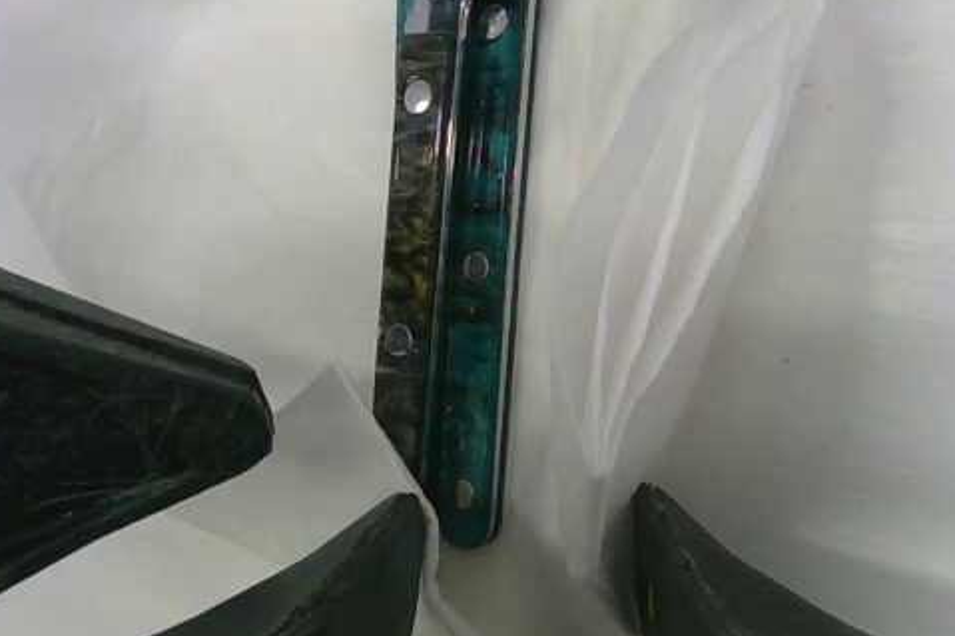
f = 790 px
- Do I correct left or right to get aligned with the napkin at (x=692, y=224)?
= right
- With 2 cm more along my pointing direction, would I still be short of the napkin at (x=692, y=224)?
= yes
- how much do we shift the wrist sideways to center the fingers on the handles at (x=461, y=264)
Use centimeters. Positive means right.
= -1.3
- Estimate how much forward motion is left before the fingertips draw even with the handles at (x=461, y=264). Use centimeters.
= 3.9
